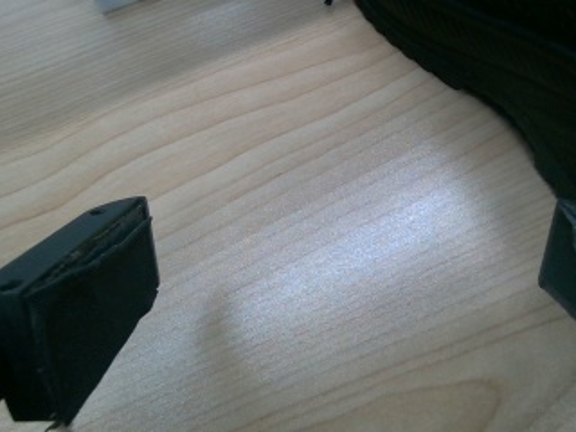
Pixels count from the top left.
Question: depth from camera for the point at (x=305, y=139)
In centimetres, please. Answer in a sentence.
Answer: Measured from the camera, the point at (x=305, y=139) is 14 cm away.

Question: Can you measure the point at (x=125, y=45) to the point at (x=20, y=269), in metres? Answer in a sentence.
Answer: From the point at (x=125, y=45) to the point at (x=20, y=269) it is 0.14 m.

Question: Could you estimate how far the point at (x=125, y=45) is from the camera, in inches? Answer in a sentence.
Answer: The range from the camera to the point at (x=125, y=45) is 7 in.

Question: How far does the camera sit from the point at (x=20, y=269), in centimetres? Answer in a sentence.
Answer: The estimated depth of the point at (x=20, y=269) from the camera is 6 cm.

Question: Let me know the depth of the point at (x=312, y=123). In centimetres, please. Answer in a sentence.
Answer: Looking through the camera, the point at (x=312, y=123) is about 14 cm away.

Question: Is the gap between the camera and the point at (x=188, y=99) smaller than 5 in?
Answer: No.

